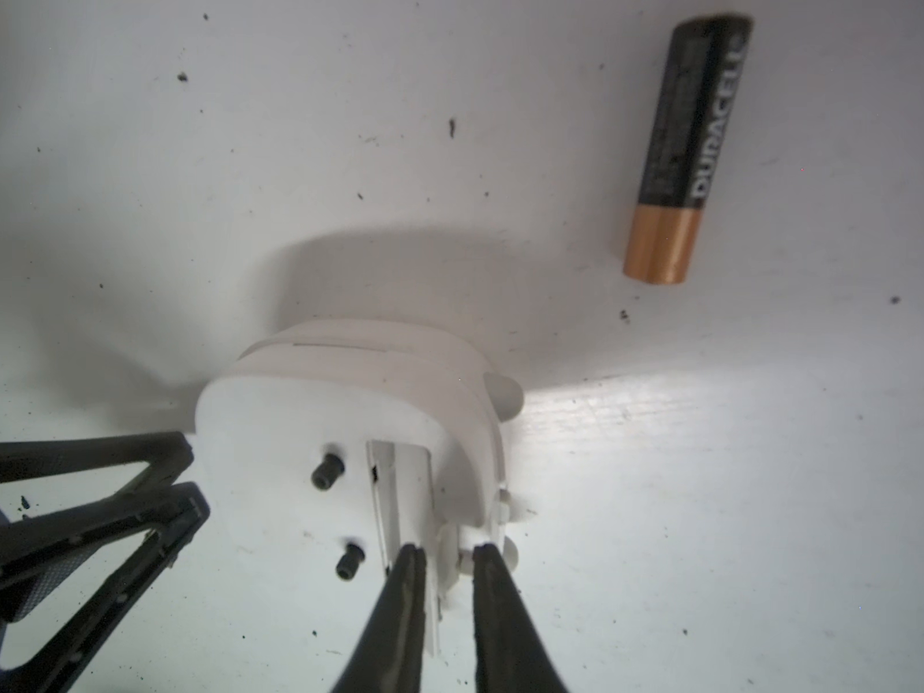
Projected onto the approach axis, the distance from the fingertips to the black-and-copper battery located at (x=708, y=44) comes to 2.8 centimetres.
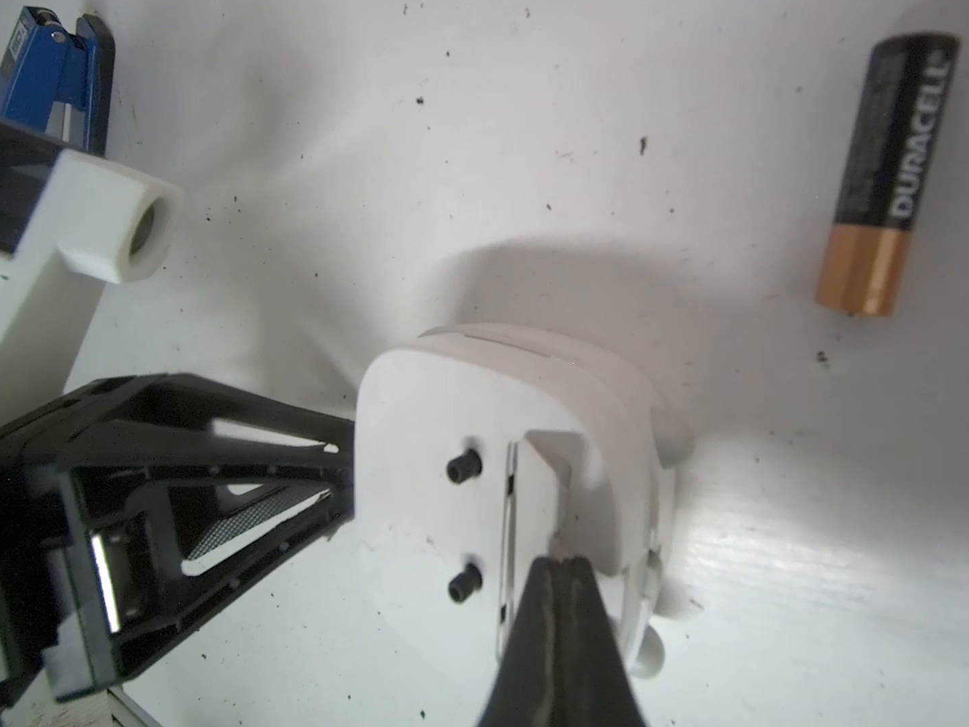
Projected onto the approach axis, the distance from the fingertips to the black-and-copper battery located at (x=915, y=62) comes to 3.0 centimetres.
